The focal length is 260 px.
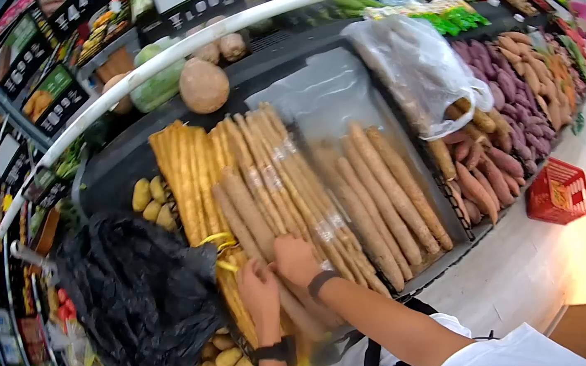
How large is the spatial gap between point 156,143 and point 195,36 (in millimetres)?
320

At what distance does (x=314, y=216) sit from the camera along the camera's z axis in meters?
0.596

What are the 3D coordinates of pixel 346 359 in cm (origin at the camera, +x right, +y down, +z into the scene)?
(10.7, 40.6, 47.5)

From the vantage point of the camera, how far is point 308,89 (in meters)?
0.775

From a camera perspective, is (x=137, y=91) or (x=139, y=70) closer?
(x=139, y=70)

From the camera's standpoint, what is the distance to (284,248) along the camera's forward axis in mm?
515

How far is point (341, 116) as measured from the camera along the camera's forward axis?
76.1 cm

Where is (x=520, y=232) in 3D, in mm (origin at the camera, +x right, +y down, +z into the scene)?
(1939, 449, 1528)

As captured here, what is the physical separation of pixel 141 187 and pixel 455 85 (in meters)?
0.934

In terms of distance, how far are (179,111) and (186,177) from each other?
31.3cm

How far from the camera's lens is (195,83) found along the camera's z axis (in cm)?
65.7

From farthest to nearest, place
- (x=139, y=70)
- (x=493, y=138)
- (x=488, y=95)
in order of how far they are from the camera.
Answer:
1. (x=493, y=138)
2. (x=139, y=70)
3. (x=488, y=95)

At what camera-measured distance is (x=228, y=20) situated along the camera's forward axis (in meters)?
0.588

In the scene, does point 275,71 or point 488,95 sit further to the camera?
point 275,71

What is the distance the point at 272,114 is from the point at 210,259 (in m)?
0.422

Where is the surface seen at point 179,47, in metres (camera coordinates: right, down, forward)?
(-0.323, -0.360, 0.574)

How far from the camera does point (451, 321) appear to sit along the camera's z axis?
1.465 feet

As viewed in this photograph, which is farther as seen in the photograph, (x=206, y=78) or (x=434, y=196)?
(x=434, y=196)

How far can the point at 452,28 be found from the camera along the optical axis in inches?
32.61

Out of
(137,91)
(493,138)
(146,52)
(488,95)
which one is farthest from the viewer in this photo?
(146,52)

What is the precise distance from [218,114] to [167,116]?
0.693 ft

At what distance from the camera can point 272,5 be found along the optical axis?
1.916ft

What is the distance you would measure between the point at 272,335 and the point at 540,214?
252.9cm
